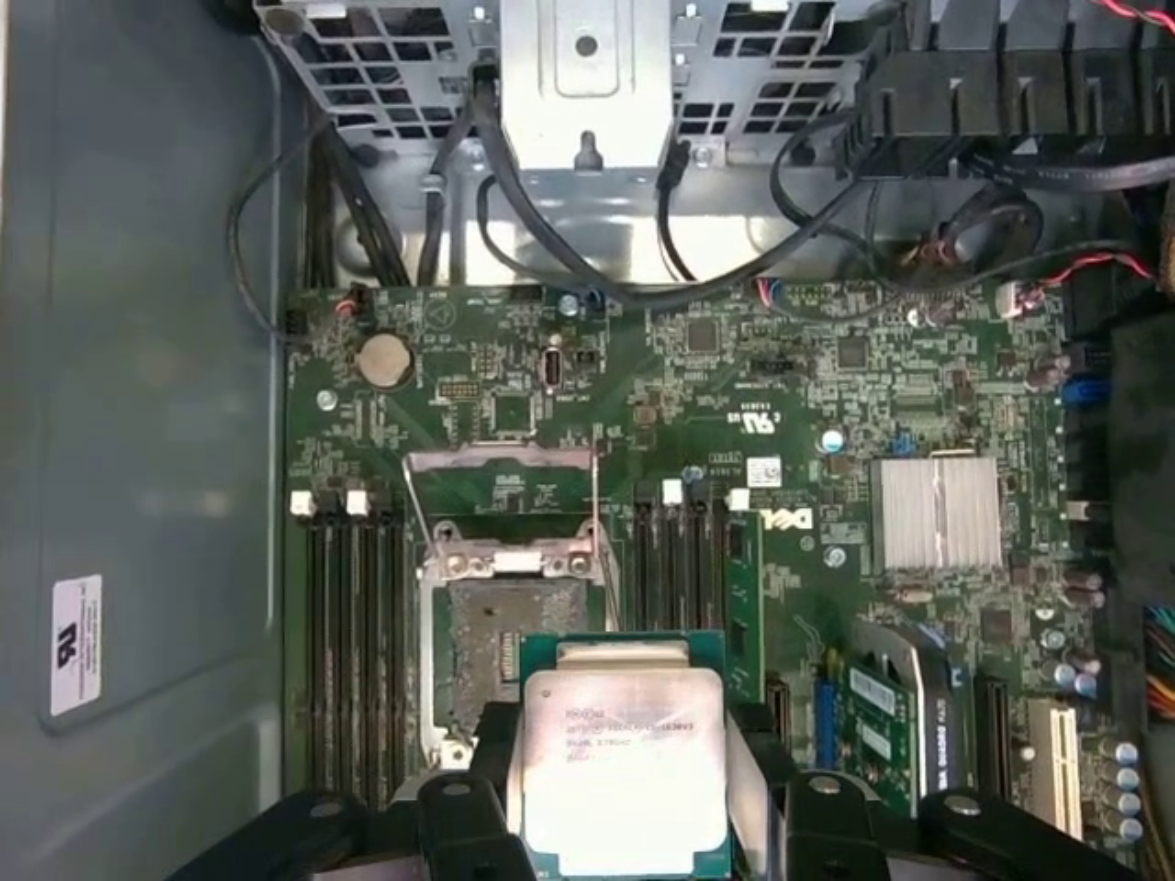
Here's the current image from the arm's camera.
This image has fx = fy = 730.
How far apart are the silver heatsink located at [937, 516] and the cpu cover located at [503, 457] in real space, point to point?
163 mm
The silver heatsink width?
45 mm
Tell me how far into the scene the cpu cover sits, measured from the camera.
279 mm
